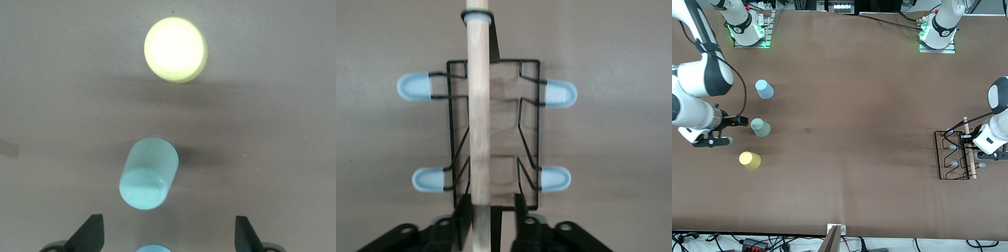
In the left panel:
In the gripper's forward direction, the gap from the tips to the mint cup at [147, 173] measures 8.6 centimetres.
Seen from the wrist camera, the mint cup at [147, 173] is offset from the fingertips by 3.1 centimetres left.
